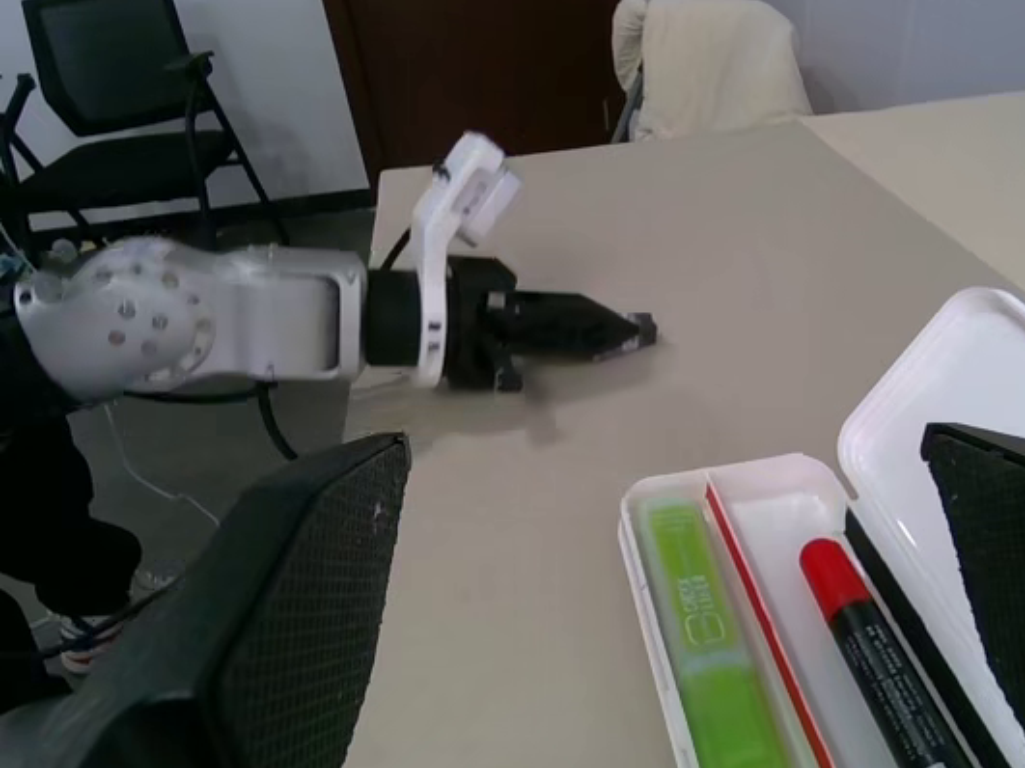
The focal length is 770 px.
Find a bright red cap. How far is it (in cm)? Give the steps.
Location: (834, 576)
Edges: (810, 588), (852, 564)
Size in the image = sqrt((852 - 810)**2 + (588 - 564)**2) = 48 px
Physical size ~ 1.7 cm
Distance = focal length * physical size / size in the image = 770 * 1.7 / 48 = 27.3 cm
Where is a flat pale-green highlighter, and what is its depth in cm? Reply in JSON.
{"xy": [720, 660], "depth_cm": 24.7}
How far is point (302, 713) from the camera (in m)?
0.065
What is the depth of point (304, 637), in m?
0.066
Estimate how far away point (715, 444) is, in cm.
35.0
